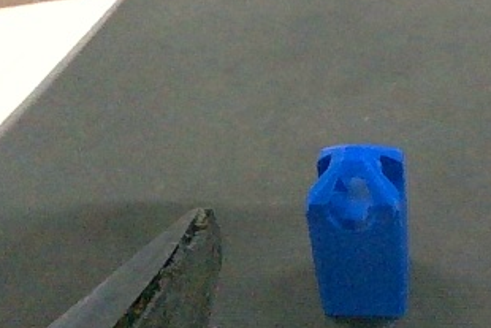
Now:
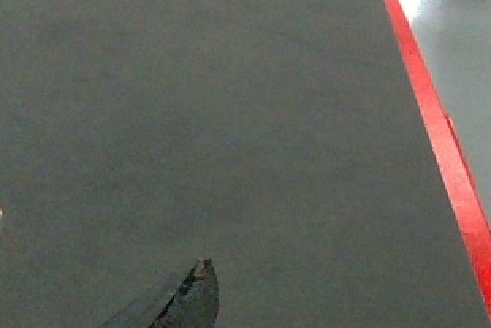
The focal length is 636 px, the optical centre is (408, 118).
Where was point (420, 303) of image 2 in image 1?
out of view
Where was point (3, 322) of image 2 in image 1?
[228, 151]
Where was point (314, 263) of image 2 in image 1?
[480, 106]
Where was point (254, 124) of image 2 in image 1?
[415, 5]
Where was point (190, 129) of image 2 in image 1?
[359, 12]
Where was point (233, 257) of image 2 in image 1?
[406, 104]
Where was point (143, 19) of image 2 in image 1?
out of view
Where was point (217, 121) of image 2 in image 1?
[382, 4]
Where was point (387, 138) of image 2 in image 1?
out of view
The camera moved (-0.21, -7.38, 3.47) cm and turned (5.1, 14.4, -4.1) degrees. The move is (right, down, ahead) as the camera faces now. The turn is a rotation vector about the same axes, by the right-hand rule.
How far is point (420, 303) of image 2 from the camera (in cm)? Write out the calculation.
Same point in image 1: out of view, so can't triangulate
Depth ≈ 45.7 cm
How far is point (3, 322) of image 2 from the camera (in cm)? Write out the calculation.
Same point in image 1: (228, 151)
Lens distortion: small
Without the rotation = (228, 151) rotated by (-5.1, -14.4, 4.1) degrees = (31, 195)
Shift in y = 195 − 322 = -127 px
Pixels from centre = 195 − 118 = 77 px
Depth = (focal length × move down − pixels from centre × move ahead) ÷ shift = (636 × (-7.38) − 77 × 3.47) ÷ (-127) = (-4693.68 − 267.19) ÷ (-127) = -4960.87 ÷ (-127) = 39.1 cm
